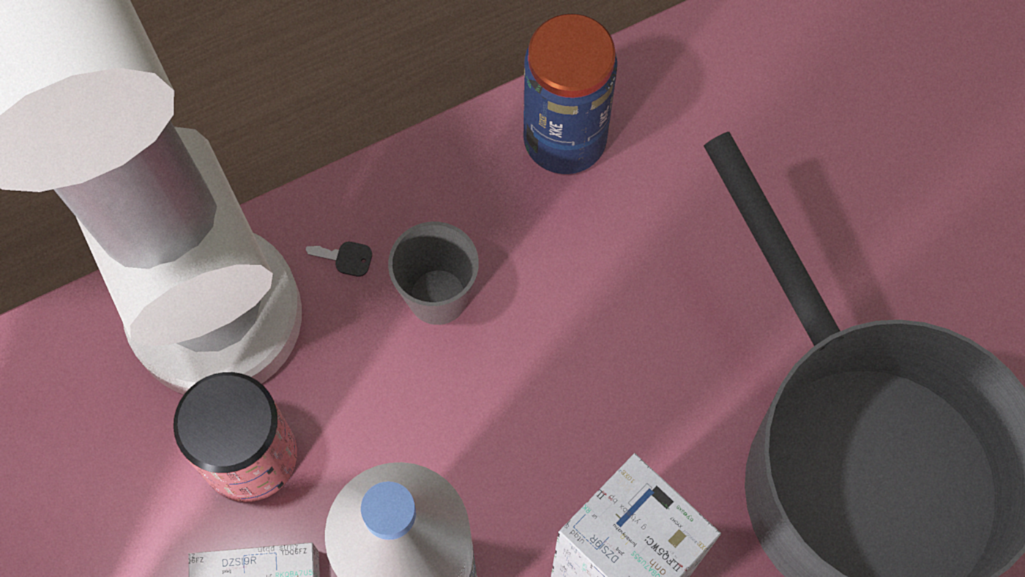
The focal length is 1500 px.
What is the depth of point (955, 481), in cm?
115.3
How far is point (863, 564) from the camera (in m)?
1.132
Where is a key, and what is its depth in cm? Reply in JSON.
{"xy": [346, 257], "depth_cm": 121.5}
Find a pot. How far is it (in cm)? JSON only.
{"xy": [879, 436], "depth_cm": 116.5}
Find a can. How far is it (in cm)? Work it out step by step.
Position in the image: (235, 436)
Edge pixels: (190, 463), (279, 412)
Size in pixels = √((279 - 190)² + (463 - 412)²) = 103 px
Physical size ≈ 7.1 cm
Distance = focal length · physical size / size in pixels = 1500 · 7.1 / 103 = 103.4 cm
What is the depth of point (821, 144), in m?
1.252
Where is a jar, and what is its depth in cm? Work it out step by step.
Position in the image: (568, 93)
Edge pixels: (524, 92), (613, 94)
Size in pixels = √((613 - 524)² + (94 - 92)²) = 89 px
Physical size ≈ 6.7 cm
Distance = focal length · physical size / size in pixels = 1500 · 6.7 / 89 = 112.9 cm
